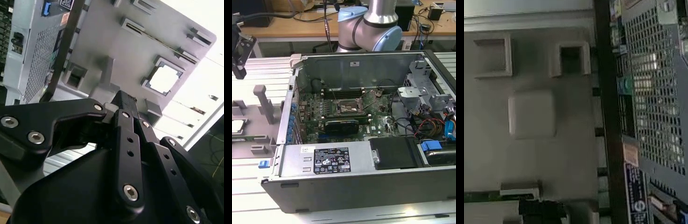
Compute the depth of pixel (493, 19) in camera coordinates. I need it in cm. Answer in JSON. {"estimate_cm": 35.9}
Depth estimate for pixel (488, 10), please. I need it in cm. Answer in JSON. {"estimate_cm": 35.6}
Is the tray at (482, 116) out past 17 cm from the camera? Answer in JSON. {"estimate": true}
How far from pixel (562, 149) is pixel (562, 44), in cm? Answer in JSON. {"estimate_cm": 10.4}
